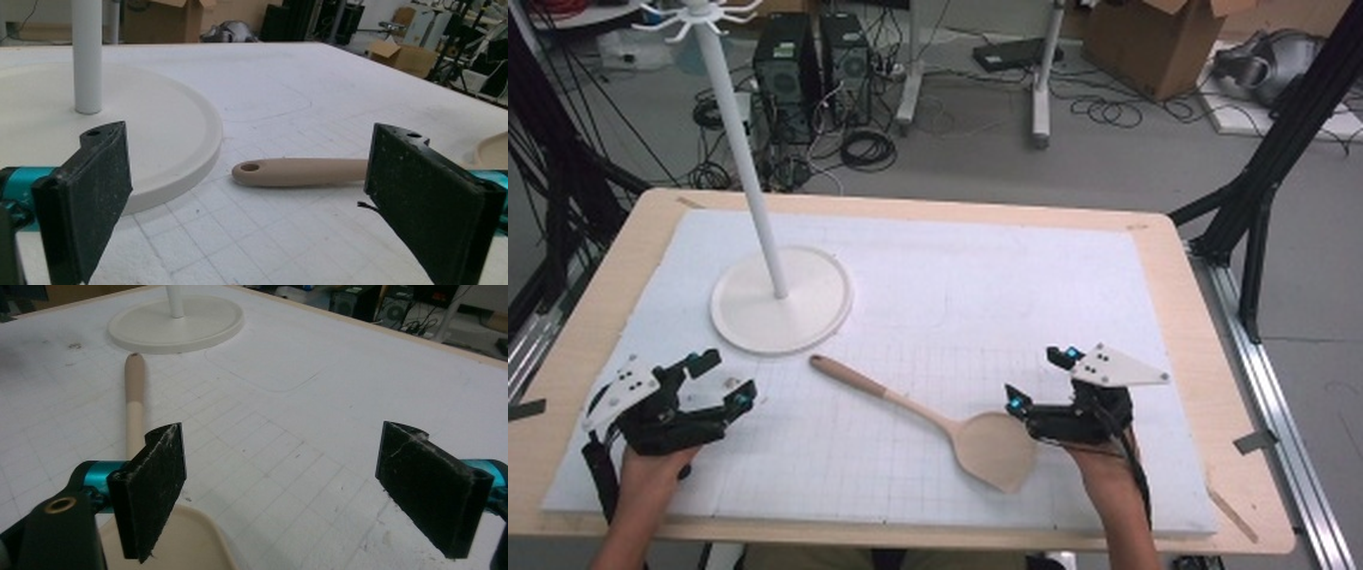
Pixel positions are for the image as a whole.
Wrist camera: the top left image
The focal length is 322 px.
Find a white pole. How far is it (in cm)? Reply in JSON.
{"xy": [86, 30], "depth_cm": 21.2}
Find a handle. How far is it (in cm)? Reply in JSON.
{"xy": [303, 170], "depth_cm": 21.9}
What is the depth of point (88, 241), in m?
0.074
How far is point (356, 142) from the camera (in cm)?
30.2
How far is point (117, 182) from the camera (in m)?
0.093
